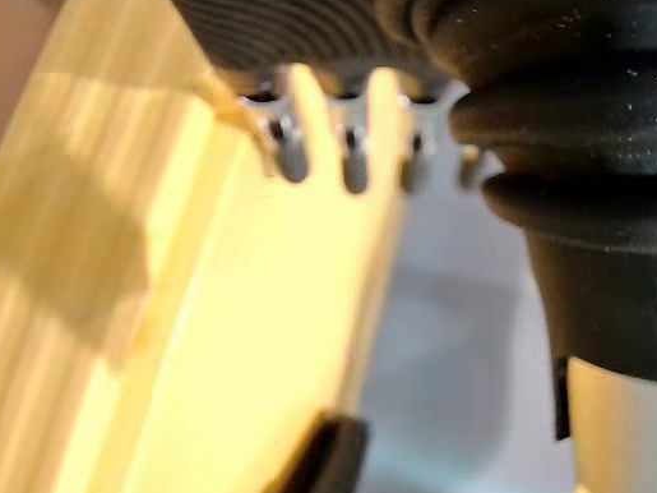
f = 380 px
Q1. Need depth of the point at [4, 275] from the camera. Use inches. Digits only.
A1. 5.7

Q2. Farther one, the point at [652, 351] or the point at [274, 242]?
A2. point at [274, 242]

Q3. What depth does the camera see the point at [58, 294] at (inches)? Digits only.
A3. 5.6

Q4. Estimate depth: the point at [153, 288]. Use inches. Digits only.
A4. 5.5

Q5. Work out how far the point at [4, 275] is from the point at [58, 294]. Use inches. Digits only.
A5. 0.8

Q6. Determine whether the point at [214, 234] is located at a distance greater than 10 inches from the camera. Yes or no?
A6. no

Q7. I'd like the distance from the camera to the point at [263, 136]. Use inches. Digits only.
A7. 5.3

